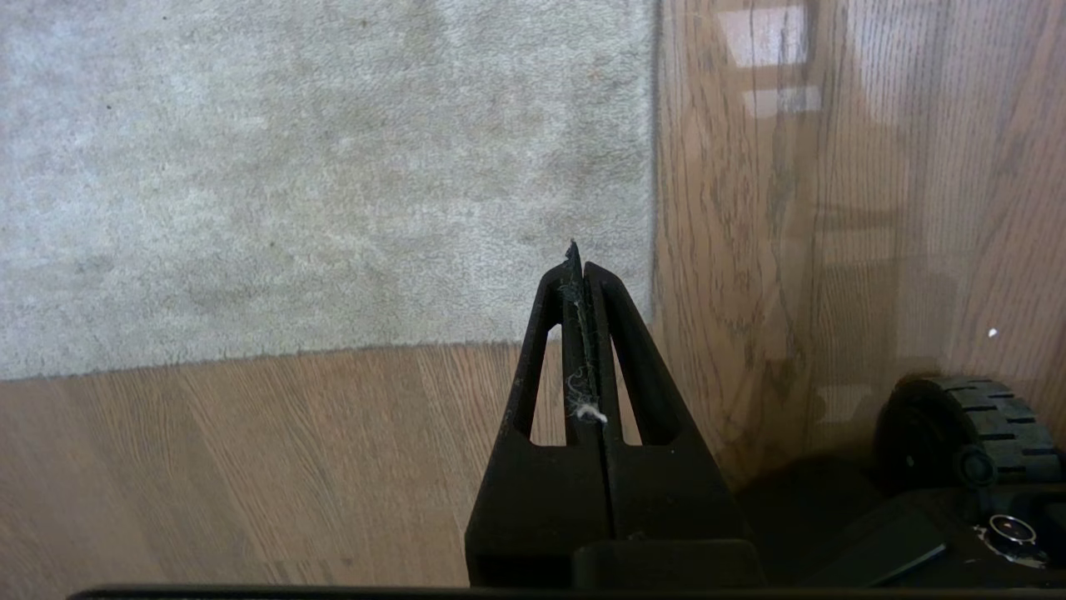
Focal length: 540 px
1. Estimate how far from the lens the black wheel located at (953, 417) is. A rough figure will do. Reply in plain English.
The depth of the black wheel located at (953, 417) is 43 cm.
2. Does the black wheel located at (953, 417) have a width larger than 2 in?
yes
